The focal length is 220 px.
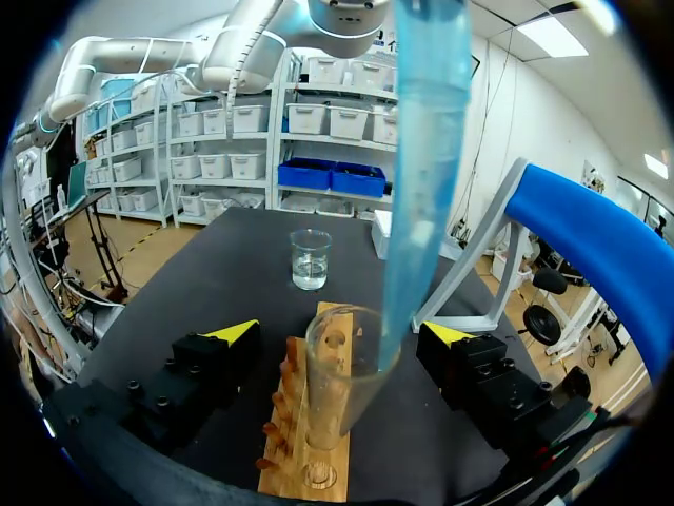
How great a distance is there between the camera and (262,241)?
47.6cm

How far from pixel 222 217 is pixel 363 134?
1398 mm

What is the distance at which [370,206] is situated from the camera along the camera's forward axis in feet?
7.327

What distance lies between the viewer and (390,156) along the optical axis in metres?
2.070

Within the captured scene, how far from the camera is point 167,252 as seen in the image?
157.1 cm

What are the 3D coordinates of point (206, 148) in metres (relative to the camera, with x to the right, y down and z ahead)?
(-1.505, -1.099, 1.973)

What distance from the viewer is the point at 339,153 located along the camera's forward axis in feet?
6.845

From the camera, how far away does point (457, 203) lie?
2.252m

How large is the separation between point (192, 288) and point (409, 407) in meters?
0.370

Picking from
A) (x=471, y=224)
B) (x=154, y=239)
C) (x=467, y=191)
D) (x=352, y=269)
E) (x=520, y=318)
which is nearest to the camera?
(x=352, y=269)

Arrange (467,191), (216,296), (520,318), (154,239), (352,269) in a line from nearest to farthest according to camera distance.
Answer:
(216,296) < (352,269) < (520,318) < (154,239) < (467,191)

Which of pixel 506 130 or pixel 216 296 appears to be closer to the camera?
pixel 216 296

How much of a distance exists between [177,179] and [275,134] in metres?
1.142

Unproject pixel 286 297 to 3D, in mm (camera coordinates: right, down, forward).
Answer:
(-86, 81, 338)

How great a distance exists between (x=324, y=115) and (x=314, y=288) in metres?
1.558

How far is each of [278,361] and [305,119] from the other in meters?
1.615

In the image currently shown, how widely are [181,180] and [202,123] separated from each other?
587mm

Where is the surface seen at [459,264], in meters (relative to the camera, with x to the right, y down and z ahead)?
(0.149, 0.022, 0.253)

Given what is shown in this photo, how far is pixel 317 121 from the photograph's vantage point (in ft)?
4.745

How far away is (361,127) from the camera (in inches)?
56.22

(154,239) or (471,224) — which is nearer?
(154,239)

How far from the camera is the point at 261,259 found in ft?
1.368

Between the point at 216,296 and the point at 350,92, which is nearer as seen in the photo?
the point at 216,296
